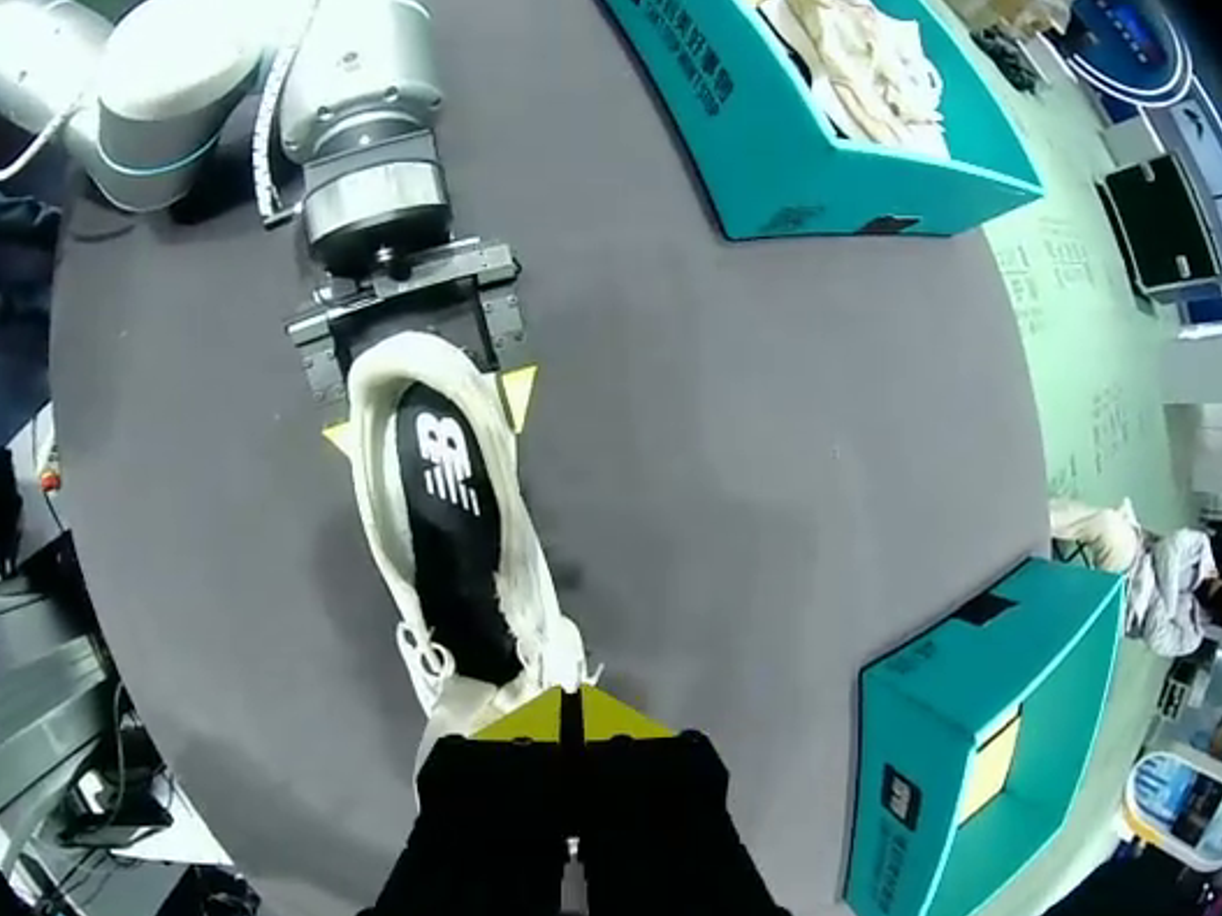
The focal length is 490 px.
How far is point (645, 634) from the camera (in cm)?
33.0
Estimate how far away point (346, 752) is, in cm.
31.1
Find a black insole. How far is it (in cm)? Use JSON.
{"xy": [446, 476], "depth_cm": 26.7}
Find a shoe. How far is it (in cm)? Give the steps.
Pixel: (485, 638)
Endpoints: (374, 559), (533, 524)
Size in the image = √((533 - 374)² + (559 - 524)²) = 163 px
Real size ≈ 8.3 cm
Distance = focal length · real size / size in the image = 490 · 8.3 / 163 = 25.0 cm
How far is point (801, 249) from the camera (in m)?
0.319
